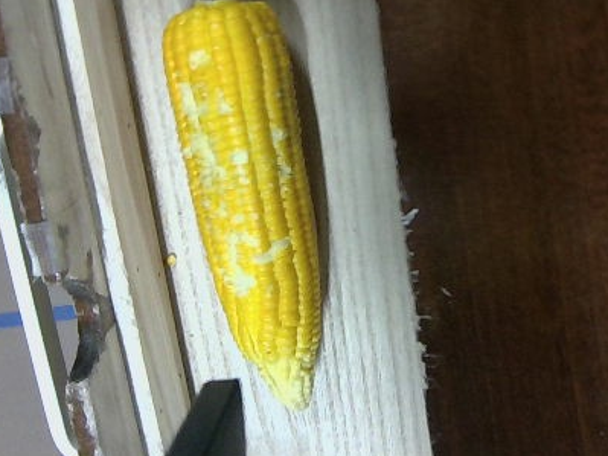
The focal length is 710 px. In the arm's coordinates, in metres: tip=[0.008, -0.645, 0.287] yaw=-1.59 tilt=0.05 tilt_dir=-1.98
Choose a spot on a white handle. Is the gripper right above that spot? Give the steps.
White handle: pixel (31, 290)
Where the gripper would land: (425, 272)
Error right in the picture ≈ -0.167 m
Error up in the picture ≈ -0.025 m
Picture right, in the arm's axes = (cos(yaw), sin(yaw)) = (cos(-1.59), sin(-1.59)) = (-0.019, -1.000)
Picture up, in the arm's axes = (-sin(yaw), cos(yaw)) = (1.000, -0.019)
Move = error right × picture right + error up × picture up = -0.167 × (-0.019, -1.000) + (-0.025) × (1.000, -0.019) = (-0.022, 0.167) m
Goal = tip + move = (0.008, -0.645) + (-0.022, 0.167) = (-0.014, -0.478) m
Distance to move = √((-0.022)² + 0.167²) = 0.168 m
Lined up (within 0.02 m)? 0.168 ≥ 0.02, so no
